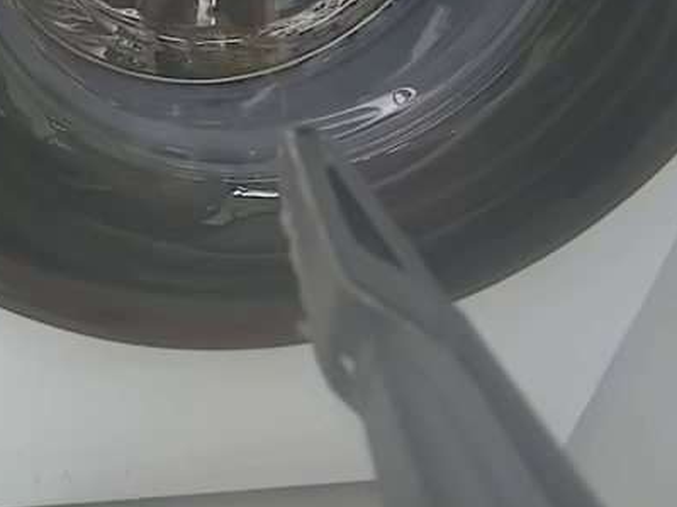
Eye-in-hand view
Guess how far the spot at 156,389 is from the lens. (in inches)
Roughly 22.6 in.

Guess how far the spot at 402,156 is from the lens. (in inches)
Roughly 19.0 in.

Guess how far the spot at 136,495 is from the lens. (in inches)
Roughly 25.6 in.

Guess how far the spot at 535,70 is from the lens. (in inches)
Roughly 18.3 in.

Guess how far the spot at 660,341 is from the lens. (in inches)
Roughly 38.0 in.

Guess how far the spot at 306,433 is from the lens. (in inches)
Roughly 25.7 in.

